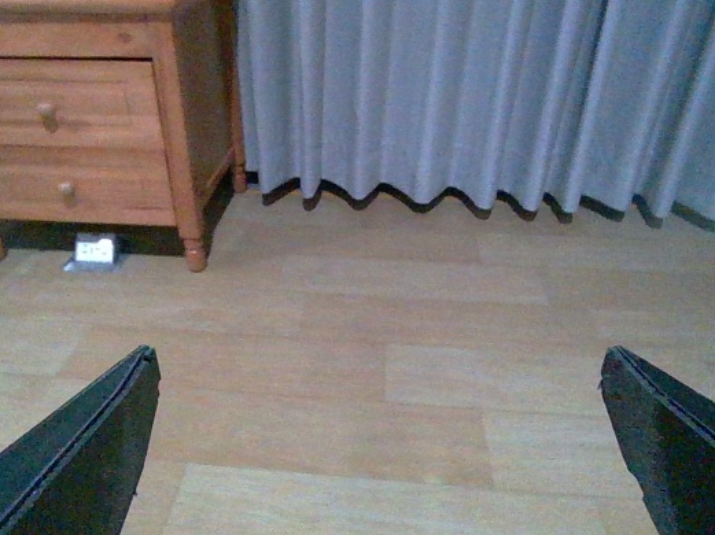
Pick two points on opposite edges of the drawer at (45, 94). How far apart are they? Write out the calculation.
Real span ~ 14.2 cm
Opposite edges: (44, 146), (46, 58)
Apparent span = sqrt((46 - 44)**2 + (146 - 58)**2) = 88 px
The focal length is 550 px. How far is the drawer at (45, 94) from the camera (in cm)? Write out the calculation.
Distance = focal length * real span / apparent span = 550 * 14.2 / 88 = 88.8 cm
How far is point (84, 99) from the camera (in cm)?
85.4
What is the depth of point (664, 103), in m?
1.066
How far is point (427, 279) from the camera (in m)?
1.069
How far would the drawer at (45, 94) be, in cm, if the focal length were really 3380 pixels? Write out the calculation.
Distance = focal length * real span / apparent span = 3380 * 14.2 / 88 = 545.4 cm
